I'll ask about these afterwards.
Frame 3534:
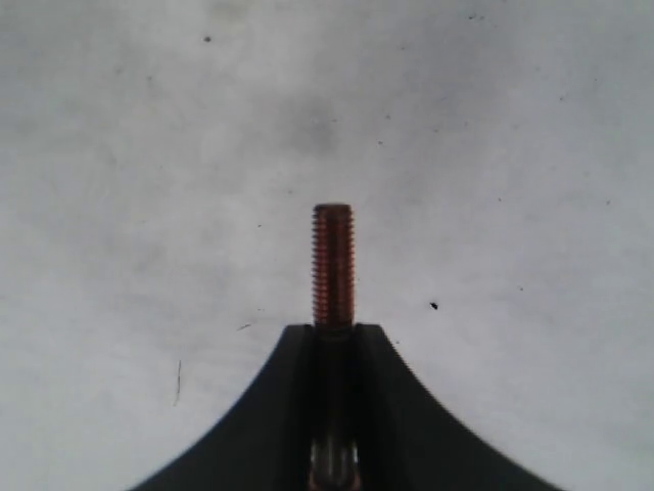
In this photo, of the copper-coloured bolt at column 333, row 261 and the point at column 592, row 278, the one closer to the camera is the copper-coloured bolt at column 333, row 261.
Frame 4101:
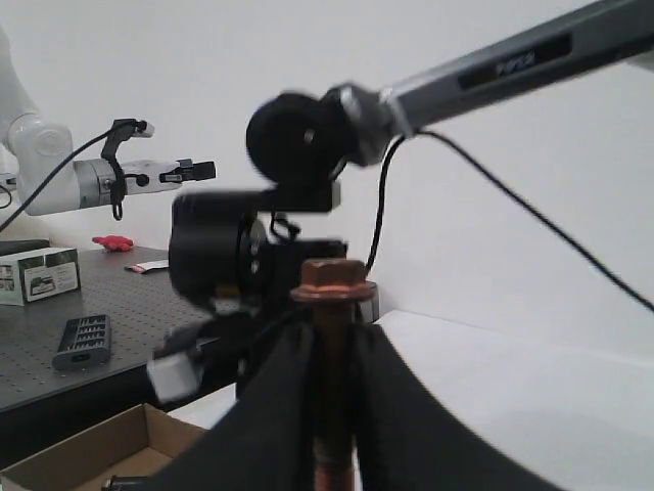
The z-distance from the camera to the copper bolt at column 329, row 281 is 11.0 centimeters.
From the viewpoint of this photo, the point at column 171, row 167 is 85.4 centimeters away.
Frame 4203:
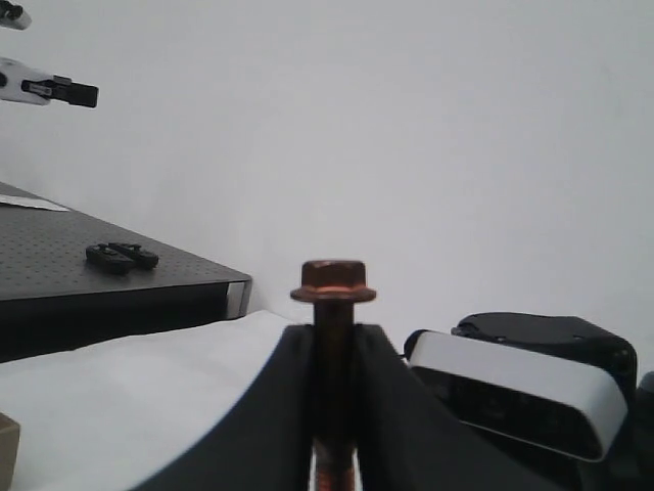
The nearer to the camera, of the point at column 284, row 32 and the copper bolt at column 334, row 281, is the copper bolt at column 334, row 281.
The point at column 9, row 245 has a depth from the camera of 79.2 centimeters.
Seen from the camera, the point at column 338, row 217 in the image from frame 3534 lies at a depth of 11.1 centimeters.
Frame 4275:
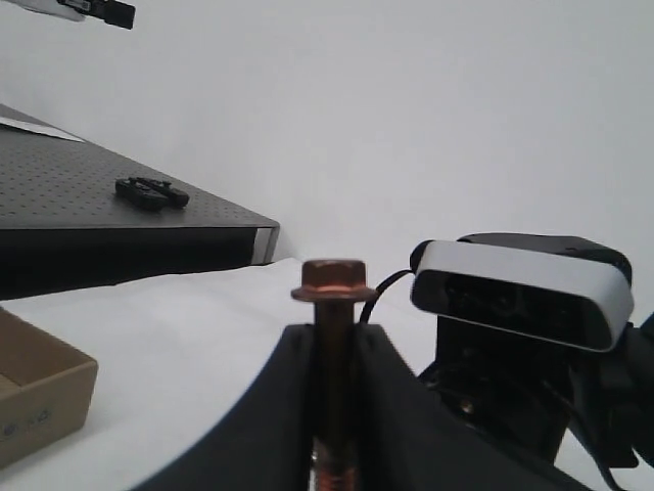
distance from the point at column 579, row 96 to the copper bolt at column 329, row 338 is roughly 68.4 centimeters
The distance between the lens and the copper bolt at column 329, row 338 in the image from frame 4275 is 11.1 centimeters.
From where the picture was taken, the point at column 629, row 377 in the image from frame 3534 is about 27.0 centimeters away.
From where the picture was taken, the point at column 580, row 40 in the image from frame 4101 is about 33.2 centimeters away.
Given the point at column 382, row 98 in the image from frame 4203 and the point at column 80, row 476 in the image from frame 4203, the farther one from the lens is the point at column 382, row 98 in the image from frame 4203.
